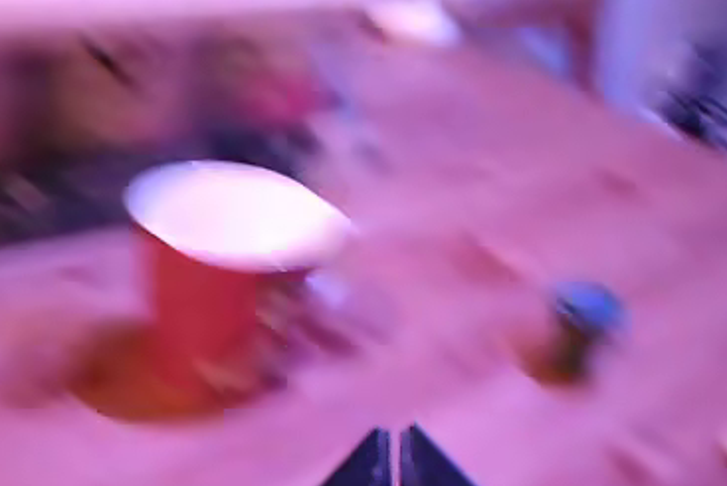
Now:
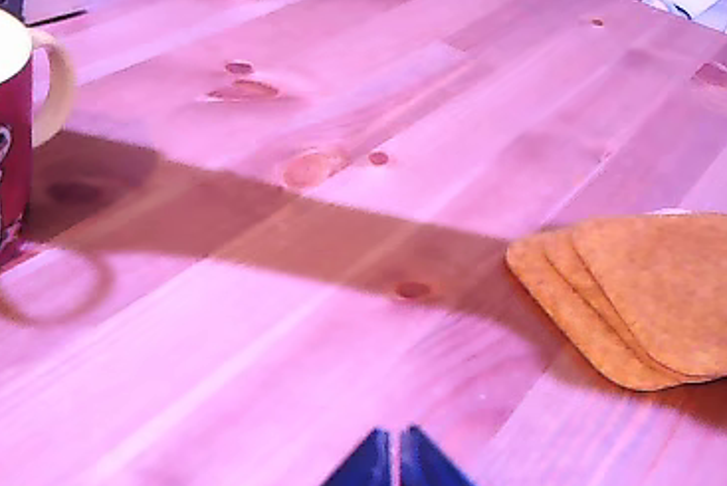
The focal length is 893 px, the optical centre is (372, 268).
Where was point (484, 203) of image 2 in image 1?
[700, 390]
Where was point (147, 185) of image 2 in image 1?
[390, 339]
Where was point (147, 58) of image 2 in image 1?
[396, 228]
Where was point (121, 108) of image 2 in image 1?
[372, 269]
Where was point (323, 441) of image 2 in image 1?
out of view
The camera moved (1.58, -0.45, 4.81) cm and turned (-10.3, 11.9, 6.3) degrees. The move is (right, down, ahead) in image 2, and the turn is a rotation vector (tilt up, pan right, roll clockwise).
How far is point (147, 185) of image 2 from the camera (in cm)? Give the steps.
In image 1: (390, 339)
Lens distortion: small
With the camera's turn undone = (390, 339) rotated by (10.3, -11.9, -6.3) degrees = (201, 186)
Disparity in x = 201 - 147 = 54 px
Pixels from centre = 201 - 372 = -171 px
Depth = (focal length × move right - pixels from centre × move ahead) / disparity = (893 × 1.58 - (-171) × 4.81) / 54 = (1410.94 - (-822.51)) / 54 = 2233.45 / 54 = 41.4 cm
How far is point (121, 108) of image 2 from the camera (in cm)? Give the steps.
In image 1: (372, 269)
Lens distortion: small
With the camera's turn undone = (372, 269) rotated by (10.3, -11.9, -6.3) degrees = (173, 115)
Disparity in x = 173 - 121 = 52 px
Pixels from centre = 173 - 372 = -199 px
Depth = (focal length × move right - pixels from centre × move ahead) / disparity = (893 × 1.58 - (-199) × 4.81) / 52 = (1410.94 - (-957.19)) / 52 = 2368.13 / 52 = 45.5 cm
